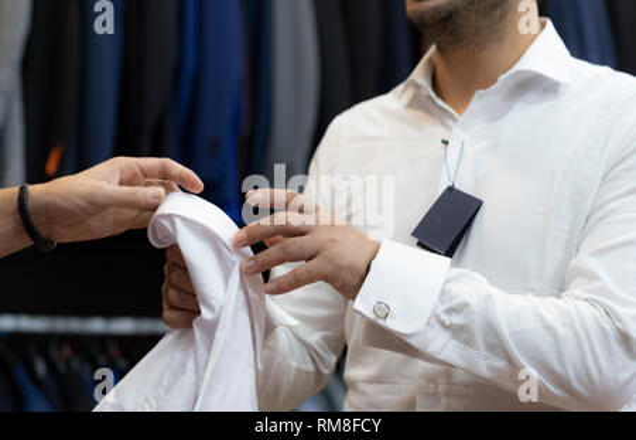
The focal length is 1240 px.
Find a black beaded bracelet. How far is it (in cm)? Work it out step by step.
Position in the image: (30, 224)
Edges: (20, 187), (45, 251)
Span in pixels = sqrt((45 - 20)**2 + (251 - 187)**2) = 69 px
Physical span ~ 6.5 cm
Distance from the camera = focal length * physical span / span in pixels = 1240 * 6.5 / 69 = 116.8 cm
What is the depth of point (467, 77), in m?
1.370
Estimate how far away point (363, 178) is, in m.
1.371
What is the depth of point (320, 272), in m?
1.087
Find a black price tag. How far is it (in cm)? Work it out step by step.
Position in the image: (447, 222)
Edges: (426, 249), (468, 194)
Span in pixels = sqrt((468 - 426)**2 + (249 - 194)**2) = 69 px
Physical span ~ 6.9 cm
Distance from the camera = focal length * physical span / span in pixels = 1240 * 6.9 / 69 = 124.0 cm
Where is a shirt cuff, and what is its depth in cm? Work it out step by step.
Position in the image: (402, 287)
Edges: (375, 323), (428, 252)
Span in pixels = sqrt((428 - 375)**2 + (323 - 252)**2) = 89 px
Physical span ~ 7.8 cm
Distance from the camera = focal length * physical span / span in pixels = 1240 * 7.8 / 89 = 108.7 cm
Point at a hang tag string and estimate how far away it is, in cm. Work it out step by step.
Position in the image: (458, 163)
Edges: (447, 140), (454, 187)
Span in pixels = sqrt((454 - 447)**2 + (187 - 140)**2) = 48 px
Physical span ~ 4.9 cm
Distance from the camera = focal length * physical span / span in pixels = 1240 * 4.9 / 48 = 126.6 cm
